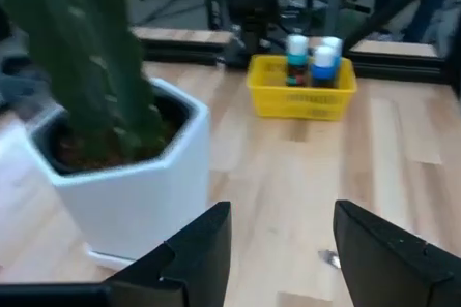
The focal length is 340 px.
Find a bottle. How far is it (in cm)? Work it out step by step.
Location: (322, 68)
Endpoints: (323, 45), (323, 87)
Apparent size = 87 - 45 = 42 px
True size ≈ 5.7 cm
Distance = focal length · true size / apparent size = 340 · 5.7 / 42 = 46.1 cm
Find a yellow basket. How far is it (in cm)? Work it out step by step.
Location: (281, 100)
Endpoints: (247, 85), (355, 90)
Apparent size = √((355 - 247)² + (90 - 85)²) = 108 px
True size ≈ 15.3 cm
Distance = focal length · true size / apparent size = 340 · 15.3 / 108 = 48.2 cm
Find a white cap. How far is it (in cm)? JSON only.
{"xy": [297, 41], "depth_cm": 49.4}
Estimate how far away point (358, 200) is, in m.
0.385
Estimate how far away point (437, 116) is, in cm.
51.7
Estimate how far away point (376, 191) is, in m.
0.394
